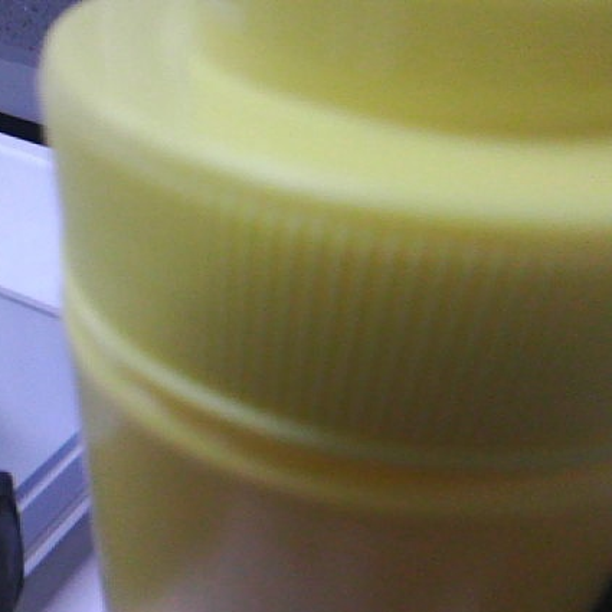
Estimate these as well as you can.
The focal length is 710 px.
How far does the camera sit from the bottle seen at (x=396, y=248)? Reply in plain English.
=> Depth: 4.2 inches.
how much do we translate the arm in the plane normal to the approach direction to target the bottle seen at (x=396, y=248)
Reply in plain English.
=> About 0.7 inches right and 1.8 inches up.
